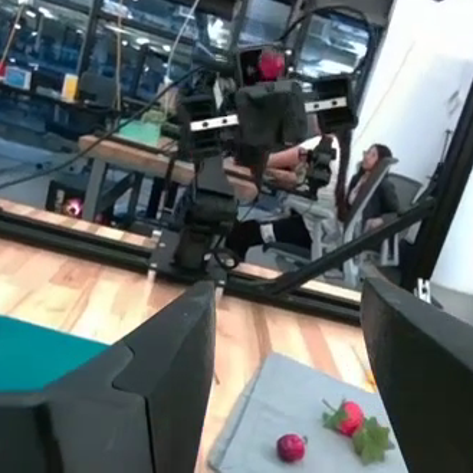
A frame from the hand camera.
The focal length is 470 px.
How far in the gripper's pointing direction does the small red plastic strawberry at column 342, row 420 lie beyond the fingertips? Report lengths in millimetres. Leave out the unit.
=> 275
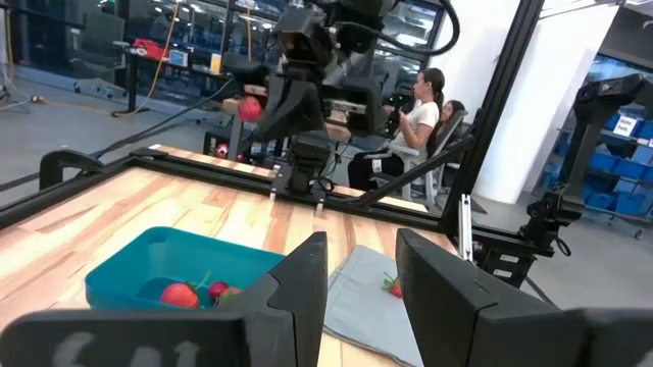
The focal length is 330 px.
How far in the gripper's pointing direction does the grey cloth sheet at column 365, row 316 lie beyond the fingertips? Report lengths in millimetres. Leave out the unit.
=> 254
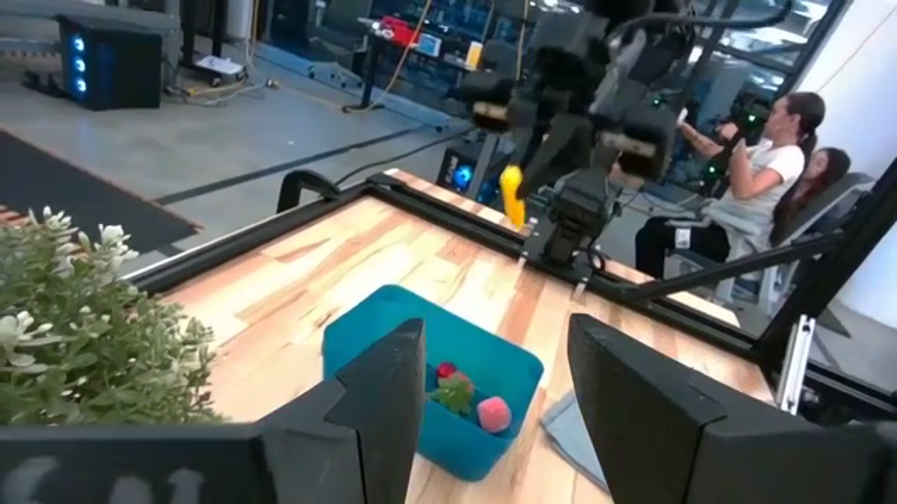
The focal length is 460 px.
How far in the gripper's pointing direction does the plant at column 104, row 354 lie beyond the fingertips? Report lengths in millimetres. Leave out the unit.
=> 62
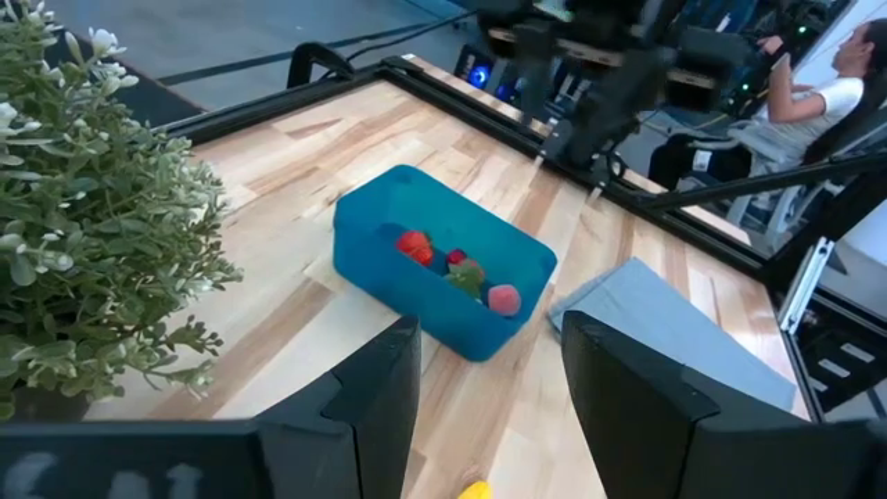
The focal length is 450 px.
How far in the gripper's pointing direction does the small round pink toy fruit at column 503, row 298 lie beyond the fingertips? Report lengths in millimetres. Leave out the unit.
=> 275
